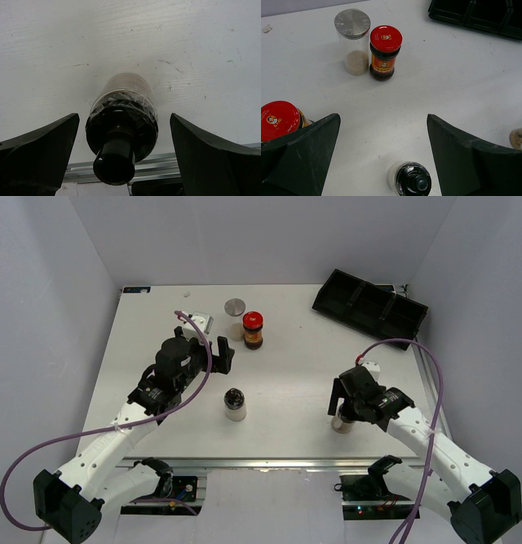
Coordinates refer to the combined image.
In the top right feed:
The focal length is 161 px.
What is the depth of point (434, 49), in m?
0.502
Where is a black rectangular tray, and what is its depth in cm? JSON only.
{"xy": [473, 14], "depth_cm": 51.4}
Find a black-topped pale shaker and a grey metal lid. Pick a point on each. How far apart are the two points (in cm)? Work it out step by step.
Black-topped pale shaker: pixel (411, 181), depth ≈ 23.0 cm
Grey metal lid: pixel (352, 22), depth ≈ 30.6 cm
Gap across the image ≈ 28.6 cm
Depth gap = 30.6 - 23.0 = 7.6 cm
Total distance = √(gap across the image² + depth gap²) = √(28.6² + 7.6²) = 29.6 cm
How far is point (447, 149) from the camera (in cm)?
10.0
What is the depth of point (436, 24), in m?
0.547
